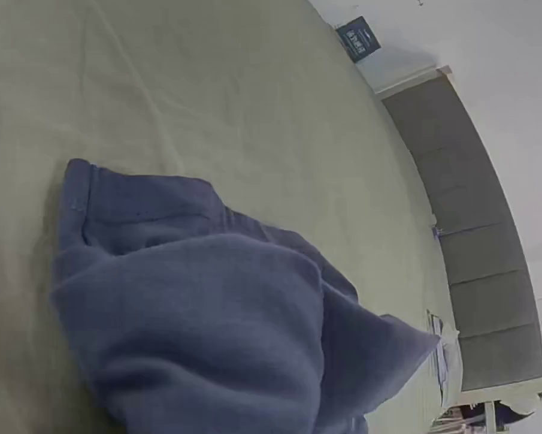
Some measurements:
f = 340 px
| the spot at (278, 224) z distance from camera | 7.9 inches |
| viewer distance to the spot at (491, 307) | 34.9 inches |
| Euclidean distance the spot at (459, 387) to the spot at (378, 129) | 29.9 inches |
| sensor-to-spot at (459, 387) distance | 32.8 inches |
| the spot at (278, 224) / the spot at (137, 17) distance | 5.6 inches |
| dist the spot at (491, 307) to the spot at (517, 365) | 7.6 inches |
